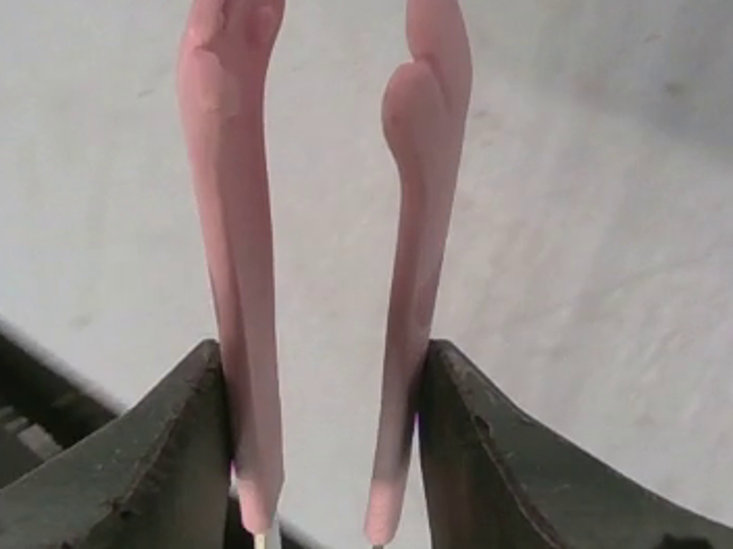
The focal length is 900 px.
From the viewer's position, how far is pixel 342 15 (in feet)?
0.730

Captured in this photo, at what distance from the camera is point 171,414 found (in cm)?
10.5

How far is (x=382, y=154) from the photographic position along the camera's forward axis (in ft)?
0.749

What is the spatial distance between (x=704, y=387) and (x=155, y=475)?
0.151m

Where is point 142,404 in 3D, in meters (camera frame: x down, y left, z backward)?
(0.016, 0.028, -0.110)

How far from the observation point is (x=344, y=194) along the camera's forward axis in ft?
0.778

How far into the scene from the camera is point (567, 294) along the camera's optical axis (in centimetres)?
21.4

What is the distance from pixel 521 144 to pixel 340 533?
0.438ft

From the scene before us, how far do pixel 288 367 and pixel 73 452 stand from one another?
16.9 centimetres

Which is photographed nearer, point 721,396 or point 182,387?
point 182,387

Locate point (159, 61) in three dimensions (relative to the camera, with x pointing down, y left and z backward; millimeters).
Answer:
(-62, 60, -257)

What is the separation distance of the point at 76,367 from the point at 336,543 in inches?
4.45

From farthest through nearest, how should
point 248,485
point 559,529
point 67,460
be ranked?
point 248,485, point 67,460, point 559,529

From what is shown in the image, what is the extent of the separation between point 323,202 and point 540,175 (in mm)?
61

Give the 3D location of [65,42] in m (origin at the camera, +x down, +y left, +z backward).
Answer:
(-0.072, 0.094, -0.273)

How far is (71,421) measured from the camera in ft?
1.076

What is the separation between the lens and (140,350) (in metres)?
0.295

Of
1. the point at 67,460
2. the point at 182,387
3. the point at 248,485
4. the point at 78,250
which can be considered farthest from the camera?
the point at 78,250

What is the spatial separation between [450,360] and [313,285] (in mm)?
129

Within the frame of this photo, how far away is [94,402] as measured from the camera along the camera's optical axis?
31.8 centimetres

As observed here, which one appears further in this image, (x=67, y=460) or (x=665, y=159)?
(x=665, y=159)

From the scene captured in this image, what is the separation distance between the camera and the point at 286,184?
0.246 metres

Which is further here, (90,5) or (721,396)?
(90,5)
